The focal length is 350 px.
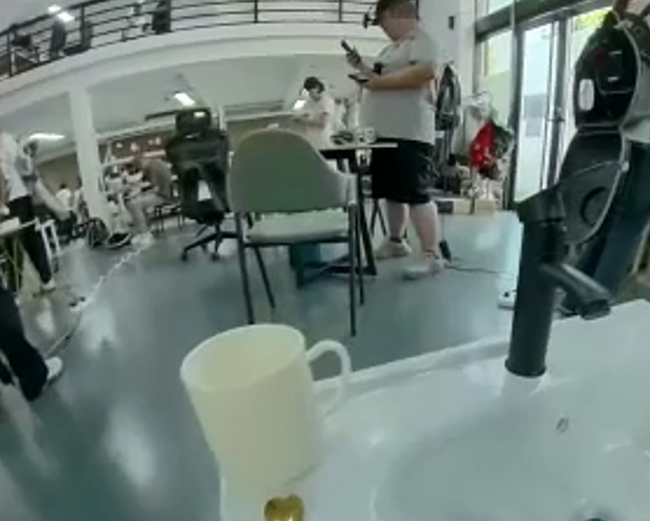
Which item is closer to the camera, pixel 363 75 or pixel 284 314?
pixel 284 314

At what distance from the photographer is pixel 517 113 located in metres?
4.061

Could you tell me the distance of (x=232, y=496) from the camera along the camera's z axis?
0.742 feet

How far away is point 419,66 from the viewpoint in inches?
70.90

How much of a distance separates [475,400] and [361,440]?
11.5cm

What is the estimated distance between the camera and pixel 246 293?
1.558m

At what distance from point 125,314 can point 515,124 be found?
453.2 centimetres

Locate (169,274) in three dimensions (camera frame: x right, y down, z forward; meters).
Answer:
(-1.237, 0.075, 2.919)

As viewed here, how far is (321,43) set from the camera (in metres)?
5.293

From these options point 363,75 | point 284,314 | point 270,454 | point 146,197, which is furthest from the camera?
point 146,197

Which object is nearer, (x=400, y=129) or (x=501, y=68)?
(x=400, y=129)

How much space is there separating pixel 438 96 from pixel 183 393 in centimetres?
197.3

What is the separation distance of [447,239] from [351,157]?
53.30 inches

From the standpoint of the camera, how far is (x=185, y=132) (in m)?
2.859

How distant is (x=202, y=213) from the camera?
3.076 metres

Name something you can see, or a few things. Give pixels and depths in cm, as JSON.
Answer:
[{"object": "cup", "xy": [258, 398], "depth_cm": 20.9}]

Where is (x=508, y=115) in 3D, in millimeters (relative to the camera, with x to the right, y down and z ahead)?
(2194, -1991, 4165)

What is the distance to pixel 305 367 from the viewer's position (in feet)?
0.781
